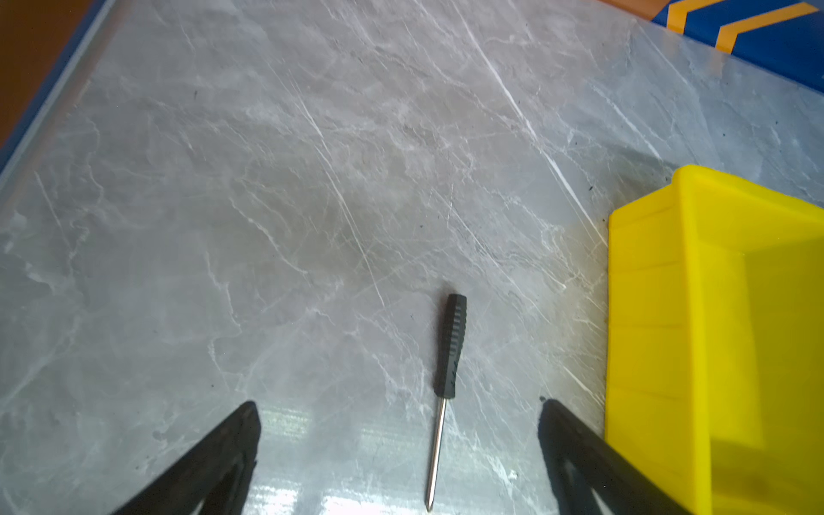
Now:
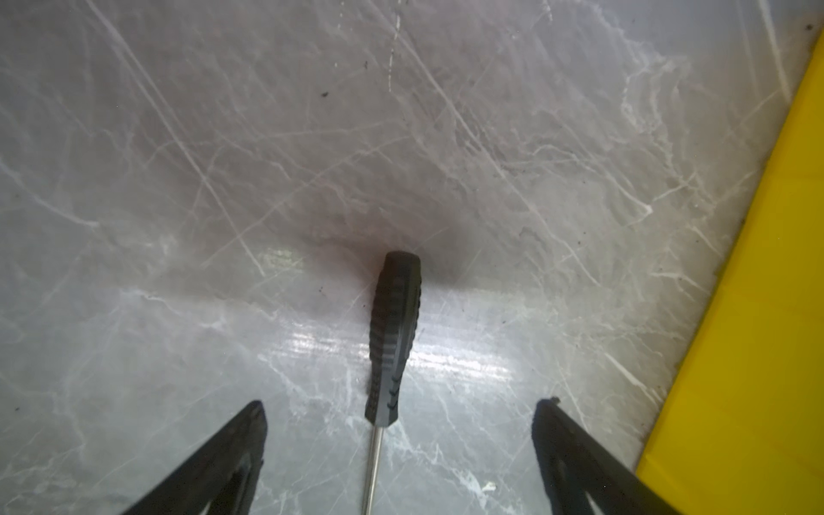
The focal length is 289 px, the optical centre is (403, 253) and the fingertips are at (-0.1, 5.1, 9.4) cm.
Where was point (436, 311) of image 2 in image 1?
[471, 333]
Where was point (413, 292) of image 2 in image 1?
[464, 315]
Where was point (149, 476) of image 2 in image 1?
[279, 451]
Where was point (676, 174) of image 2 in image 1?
[572, 271]
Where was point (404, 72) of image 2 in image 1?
[453, 221]
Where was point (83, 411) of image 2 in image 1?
[254, 389]
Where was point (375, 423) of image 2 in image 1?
[442, 401]
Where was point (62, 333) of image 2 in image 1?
[264, 332]
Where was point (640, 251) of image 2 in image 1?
[566, 307]
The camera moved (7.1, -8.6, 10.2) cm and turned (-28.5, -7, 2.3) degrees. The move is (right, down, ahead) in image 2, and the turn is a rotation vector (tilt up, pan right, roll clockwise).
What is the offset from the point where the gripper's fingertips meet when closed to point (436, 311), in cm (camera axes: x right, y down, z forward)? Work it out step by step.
Same point in image 1: (471, 333)
Lens distortion: small
Corrected for the turn = (471, 333) rotated by (28.5, 7, -2.3) degrees = (510, 183)
Parallax in y = 183 - 311 = -128 px
Pixels from centre = 183 - 253 = -70 px
Depth = (focal length * move down - pixels from centre * move ahead) / parallax = (289 * (-8.6) - (-70) * 10.2) / (-128) = (-2485.4 - (-714)) / (-128) = -1771.4 / (-128) = 13.8 cm
Right of the camera: about 1.6 cm
Down from the camera: about 2.6 cm
Offset = (right, down, depth) - fingertips = (1.6, 2.6, 13.8) - (-0.1, 5.1, 9.4) = (1.7, -2.5, 4.4) cm
If I closed now, would that point be between the fingertips? no
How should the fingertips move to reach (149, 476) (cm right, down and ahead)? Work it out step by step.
Same point in image 1: (279, 451)
Lens distortion: small
Corrected for the turn = (279, 451) rotated by (28.5, 7, -2.3) degrees = (340, 282)
Parallax in y = 282 - 476 = -194 px
Pixels from centre = 282 - 253 = 29 px
Depth = (focal length * move down - pixels from centre * move ahead) / parallax = (289 * (-8.6) - 29 * 10.2) / (-194) = (-2485.4 - 295.8) / (-194) = -2781.2 / (-194) = 14.3 cm
Right of the camera: about -12.6 cm
Down from the camera: about 10.4 cm
Offset = (right, down, depth) - fingertips = (-12.6, 10.4, 14.3) - (-0.1, 5.1, 9.4) = (-12.5, 5.3, 4.9) cm
If I closed now, would that point be between the fingertips? no
